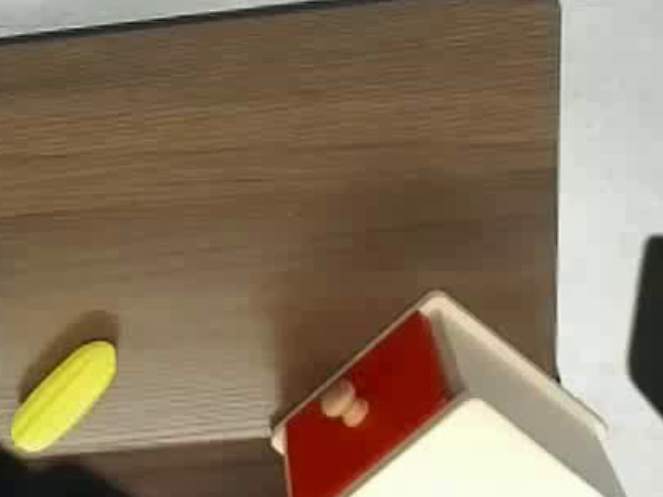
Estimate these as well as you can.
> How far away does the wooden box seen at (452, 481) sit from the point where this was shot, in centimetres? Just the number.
60.3
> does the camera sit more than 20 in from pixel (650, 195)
yep
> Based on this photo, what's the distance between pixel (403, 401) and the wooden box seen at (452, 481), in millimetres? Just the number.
48
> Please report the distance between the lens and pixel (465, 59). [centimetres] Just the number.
64.0
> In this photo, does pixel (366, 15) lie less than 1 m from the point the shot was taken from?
yep
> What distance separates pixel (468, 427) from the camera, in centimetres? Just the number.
58.8
